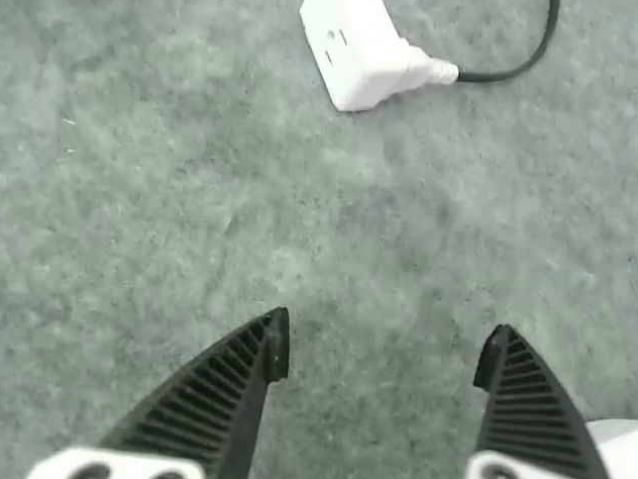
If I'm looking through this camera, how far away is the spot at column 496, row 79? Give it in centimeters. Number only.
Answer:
22.0
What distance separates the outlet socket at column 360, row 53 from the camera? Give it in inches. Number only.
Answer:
6.3
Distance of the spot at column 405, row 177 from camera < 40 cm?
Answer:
yes
